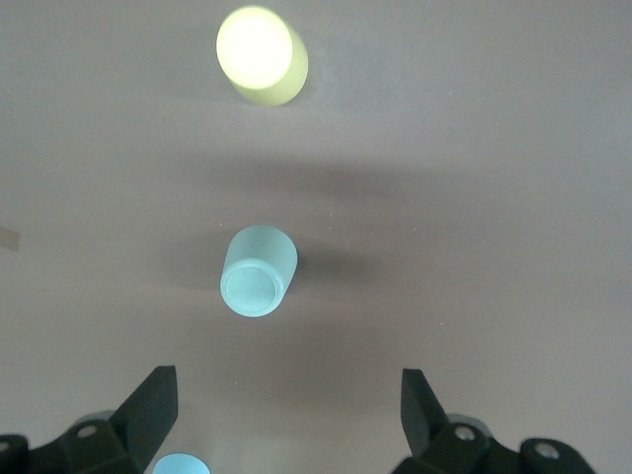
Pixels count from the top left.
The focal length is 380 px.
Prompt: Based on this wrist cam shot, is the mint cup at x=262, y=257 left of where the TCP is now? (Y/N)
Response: Y

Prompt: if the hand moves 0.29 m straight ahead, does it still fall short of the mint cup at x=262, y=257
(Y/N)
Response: N

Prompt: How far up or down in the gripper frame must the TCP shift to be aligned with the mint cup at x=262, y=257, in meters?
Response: 0.023 m up.

